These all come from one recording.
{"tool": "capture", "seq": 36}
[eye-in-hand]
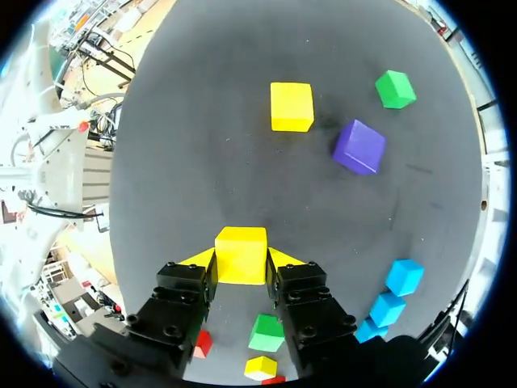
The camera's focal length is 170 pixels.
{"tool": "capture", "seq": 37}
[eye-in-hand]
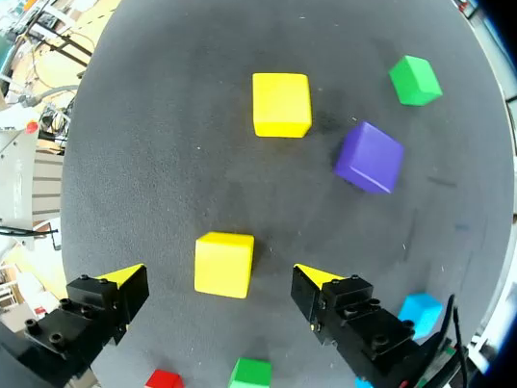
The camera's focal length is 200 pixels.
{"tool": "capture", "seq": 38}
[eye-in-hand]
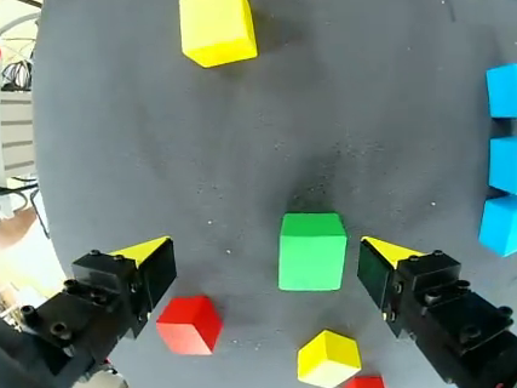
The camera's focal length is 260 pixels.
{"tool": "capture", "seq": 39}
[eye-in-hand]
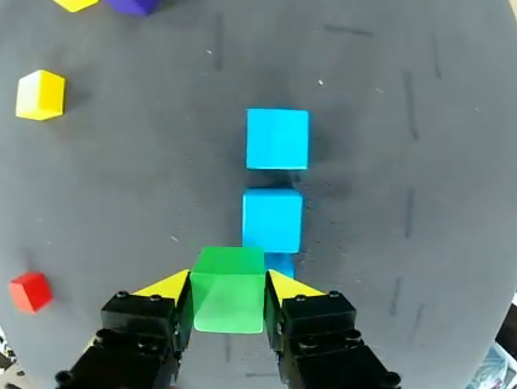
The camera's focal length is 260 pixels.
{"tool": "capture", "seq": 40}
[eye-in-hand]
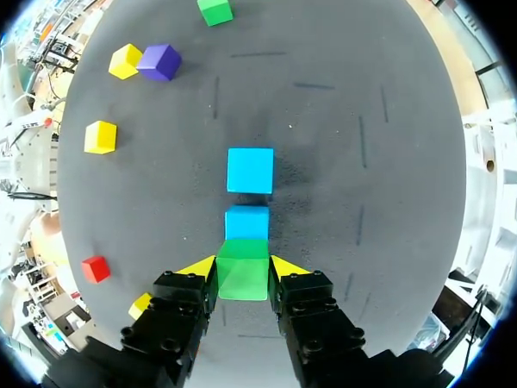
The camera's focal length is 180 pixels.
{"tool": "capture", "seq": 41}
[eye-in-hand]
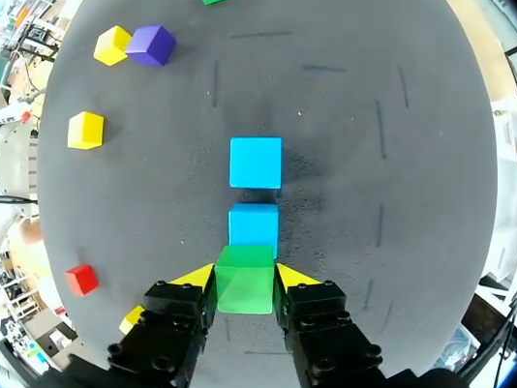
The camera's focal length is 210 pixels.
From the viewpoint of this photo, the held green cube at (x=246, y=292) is 8.9 centimeters away.
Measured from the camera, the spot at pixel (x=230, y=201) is 15.2 centimeters away.
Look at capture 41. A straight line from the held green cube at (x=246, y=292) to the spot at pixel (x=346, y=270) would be 9.9 centimeters long.
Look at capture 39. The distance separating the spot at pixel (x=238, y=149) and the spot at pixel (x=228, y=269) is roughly 8.1 centimeters.
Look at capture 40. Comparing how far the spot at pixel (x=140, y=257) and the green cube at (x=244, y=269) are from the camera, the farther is the spot at pixel (x=140, y=257).
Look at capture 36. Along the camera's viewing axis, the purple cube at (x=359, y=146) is 9.5 centimeters out.
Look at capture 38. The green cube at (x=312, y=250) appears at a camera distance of 10.8 centimeters.
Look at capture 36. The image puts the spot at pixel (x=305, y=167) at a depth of 13.1 centimeters.
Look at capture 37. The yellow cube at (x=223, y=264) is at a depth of 10.0 centimeters.
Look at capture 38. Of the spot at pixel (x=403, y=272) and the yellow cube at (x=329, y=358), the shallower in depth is the spot at pixel (x=403, y=272).
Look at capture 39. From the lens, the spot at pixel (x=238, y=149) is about 15.4 centimeters away.
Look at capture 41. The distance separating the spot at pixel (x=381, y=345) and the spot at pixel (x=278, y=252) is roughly 18.0 centimeters.
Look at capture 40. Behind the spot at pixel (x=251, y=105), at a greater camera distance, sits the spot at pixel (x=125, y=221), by 2.2 centimeters.
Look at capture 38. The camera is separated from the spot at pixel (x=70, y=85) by 13.9 centimeters.
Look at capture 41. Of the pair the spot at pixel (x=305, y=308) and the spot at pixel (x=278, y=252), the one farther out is the spot at pixel (x=278, y=252).
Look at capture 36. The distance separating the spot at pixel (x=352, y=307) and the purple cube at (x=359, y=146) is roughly 16.2 centimeters.
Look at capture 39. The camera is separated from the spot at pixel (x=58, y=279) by 17.2 centimeters.
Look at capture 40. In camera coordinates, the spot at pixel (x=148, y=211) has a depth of 15.9 centimeters.
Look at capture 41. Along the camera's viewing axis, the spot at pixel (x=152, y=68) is 14.7 centimeters out.
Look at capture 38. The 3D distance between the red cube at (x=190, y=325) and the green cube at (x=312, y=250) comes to 8.5 centimeters.
